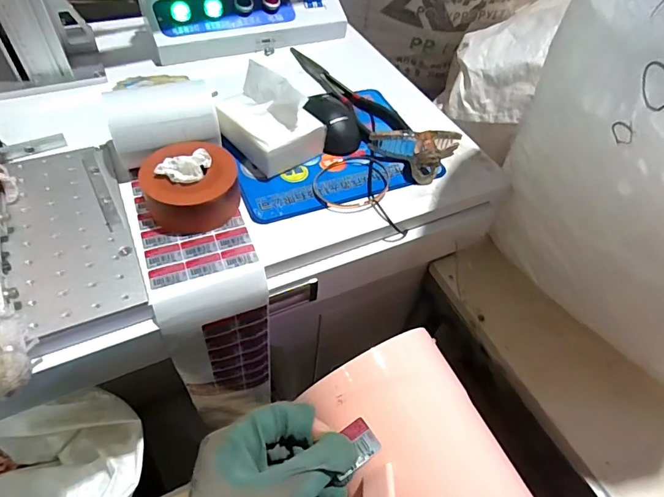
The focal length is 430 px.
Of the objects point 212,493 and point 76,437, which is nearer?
point 212,493

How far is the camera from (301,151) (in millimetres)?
525

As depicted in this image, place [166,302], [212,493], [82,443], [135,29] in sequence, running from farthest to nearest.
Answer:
[135,29]
[82,443]
[166,302]
[212,493]

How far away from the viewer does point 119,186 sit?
0.483 m

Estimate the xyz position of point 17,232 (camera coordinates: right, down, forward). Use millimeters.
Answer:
(-310, -15, 426)

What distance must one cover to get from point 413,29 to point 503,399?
0.915 metres

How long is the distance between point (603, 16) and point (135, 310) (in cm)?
46.3

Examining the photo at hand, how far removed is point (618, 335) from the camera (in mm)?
460

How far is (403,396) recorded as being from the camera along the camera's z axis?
12.86 inches

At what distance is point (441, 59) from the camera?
3.754 ft

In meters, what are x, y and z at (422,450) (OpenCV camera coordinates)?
(0.066, 0.145, 0.311)

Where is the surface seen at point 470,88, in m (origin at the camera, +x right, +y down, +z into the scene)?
(0.246, -0.286, 0.771)

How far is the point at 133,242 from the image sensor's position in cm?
43.5

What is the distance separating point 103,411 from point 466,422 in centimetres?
50.0

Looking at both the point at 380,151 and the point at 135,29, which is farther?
the point at 135,29

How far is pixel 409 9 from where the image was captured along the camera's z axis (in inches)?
41.32

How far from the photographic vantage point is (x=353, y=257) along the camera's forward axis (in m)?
0.489

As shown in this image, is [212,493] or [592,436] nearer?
[212,493]

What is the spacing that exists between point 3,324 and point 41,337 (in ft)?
0.109

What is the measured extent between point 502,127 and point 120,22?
676 millimetres

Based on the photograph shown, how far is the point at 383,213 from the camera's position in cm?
48.9

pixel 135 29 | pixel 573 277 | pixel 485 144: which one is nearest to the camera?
pixel 573 277

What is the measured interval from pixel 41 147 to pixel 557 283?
619 millimetres
